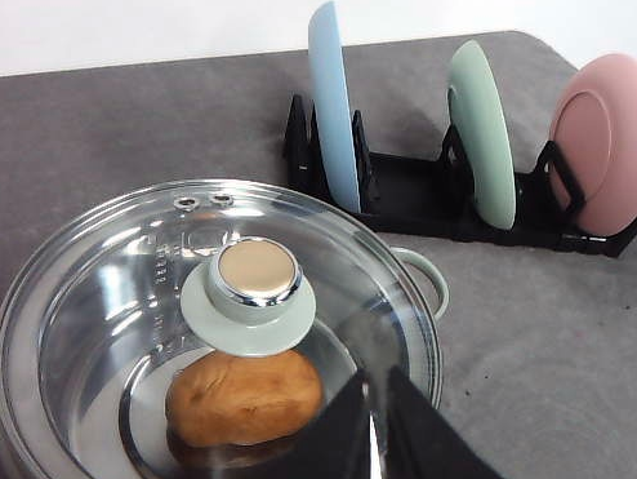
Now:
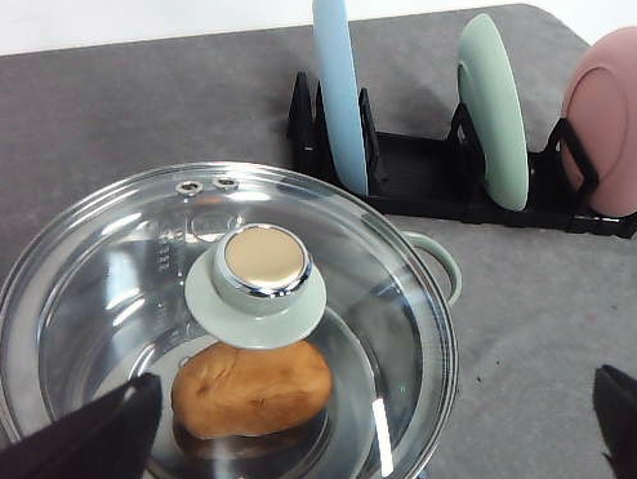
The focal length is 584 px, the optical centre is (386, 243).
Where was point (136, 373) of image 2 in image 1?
[131, 383]
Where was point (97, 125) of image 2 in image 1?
[98, 144]
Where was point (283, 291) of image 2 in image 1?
[273, 300]
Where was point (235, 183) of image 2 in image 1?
[230, 200]
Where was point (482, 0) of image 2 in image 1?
[473, 27]
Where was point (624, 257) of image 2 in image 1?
[611, 276]
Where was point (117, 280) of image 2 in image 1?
[116, 292]
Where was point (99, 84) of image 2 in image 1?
[101, 105]
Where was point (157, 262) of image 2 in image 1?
[155, 275]
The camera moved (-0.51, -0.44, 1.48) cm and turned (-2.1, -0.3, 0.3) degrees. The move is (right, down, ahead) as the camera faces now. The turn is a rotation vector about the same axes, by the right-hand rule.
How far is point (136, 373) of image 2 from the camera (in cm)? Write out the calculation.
Same point in image 1: (131, 383)
Lens distortion: small
With the camera's turn undone = (131, 383) rotated by (2.1, 0.3, -0.3) degrees = (137, 362)
Shift in y = 362 - 373 = -11 px
Pixels from centre = 362 - 243 = 119 px
Depth = (focal length × move down - pixels from centre × move ahead) / shift = (584 × (-0.44) - 119 × 1.48) / (-11) = (-256.96 - 176.12) / (-11) = -433.08 / (-11) = 39.4 cm
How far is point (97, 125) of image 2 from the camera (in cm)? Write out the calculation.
Same point in image 1: (98, 144)
Lens distortion: small
With the camera's turn undone = (98, 144) rotated by (2.1, 0.3, -0.3) degrees = (99, 124)
Shift in x = 99 - 97 = 2 px, too small to triangulate
Estimated depth ≈ 58.2 cm
